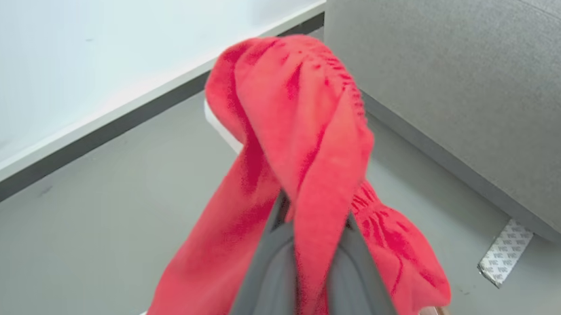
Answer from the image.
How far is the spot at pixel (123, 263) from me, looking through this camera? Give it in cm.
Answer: ~52.5 cm
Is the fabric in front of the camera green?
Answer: No, it is red.
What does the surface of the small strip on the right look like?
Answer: Pale with repeated grey markings
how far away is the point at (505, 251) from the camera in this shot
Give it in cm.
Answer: ~50.1 cm
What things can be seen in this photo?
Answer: A piece of cloth, a gripper, a floor, a pale wall or panel, a large boxy surface and a small strip.
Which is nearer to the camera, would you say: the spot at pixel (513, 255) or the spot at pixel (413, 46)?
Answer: the spot at pixel (413, 46)
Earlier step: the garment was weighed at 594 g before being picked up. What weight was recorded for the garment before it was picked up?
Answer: 594 g
